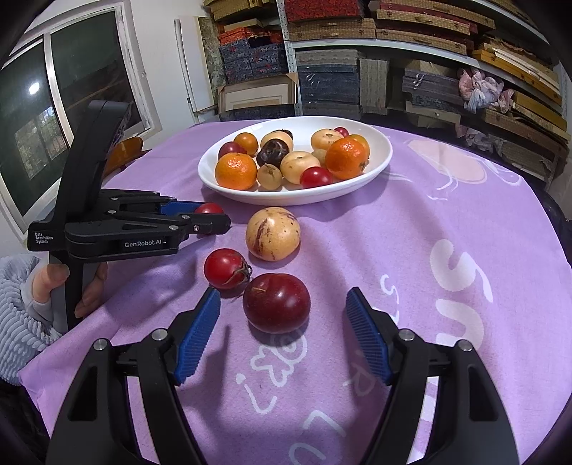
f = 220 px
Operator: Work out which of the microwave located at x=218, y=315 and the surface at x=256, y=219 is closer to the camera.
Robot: No microwave in this image.
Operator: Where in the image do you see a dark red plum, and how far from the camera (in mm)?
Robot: x=276, y=303, 116 millimetres
